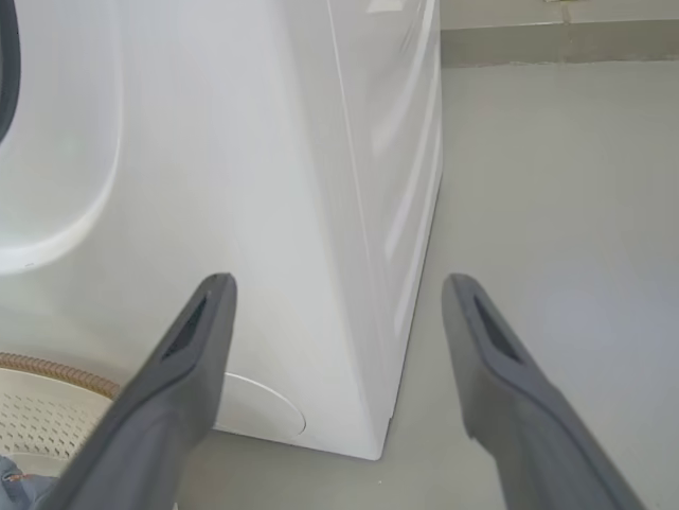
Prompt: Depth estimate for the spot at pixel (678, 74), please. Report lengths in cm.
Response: about 76.7 cm

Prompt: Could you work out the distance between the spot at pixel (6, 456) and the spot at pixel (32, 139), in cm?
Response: about 35.1 cm

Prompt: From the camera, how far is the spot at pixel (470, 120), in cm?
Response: about 76.5 cm

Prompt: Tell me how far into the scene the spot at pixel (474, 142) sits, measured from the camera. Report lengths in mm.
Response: about 727 mm

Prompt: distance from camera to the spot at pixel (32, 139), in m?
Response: about 0.272 m

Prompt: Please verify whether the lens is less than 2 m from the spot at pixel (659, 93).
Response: yes

